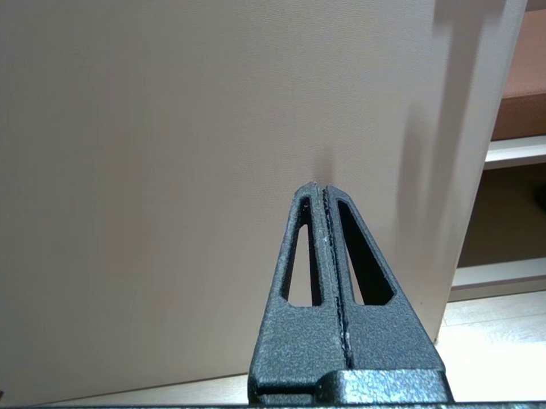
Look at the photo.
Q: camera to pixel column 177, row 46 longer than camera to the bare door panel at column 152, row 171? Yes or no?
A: No
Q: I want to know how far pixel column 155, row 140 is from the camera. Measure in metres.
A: 0.455 metres
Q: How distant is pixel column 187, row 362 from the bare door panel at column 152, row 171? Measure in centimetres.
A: 45.7 centimetres
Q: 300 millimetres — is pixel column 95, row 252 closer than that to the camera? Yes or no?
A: No
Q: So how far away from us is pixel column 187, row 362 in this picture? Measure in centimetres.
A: 75.7 centimetres
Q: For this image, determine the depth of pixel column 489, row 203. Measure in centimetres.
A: 100.9 centimetres
